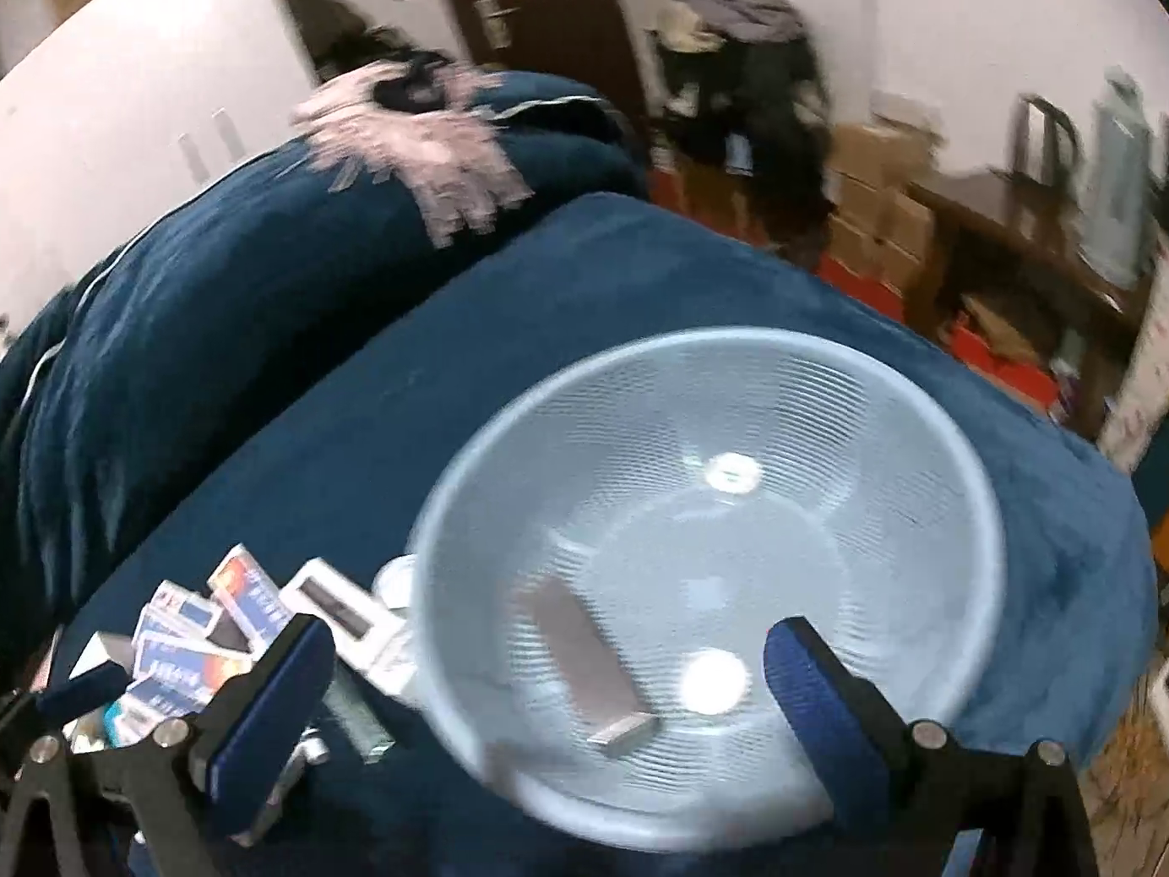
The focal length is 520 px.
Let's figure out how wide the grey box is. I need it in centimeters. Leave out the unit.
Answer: 3
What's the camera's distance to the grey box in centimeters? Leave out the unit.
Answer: 24
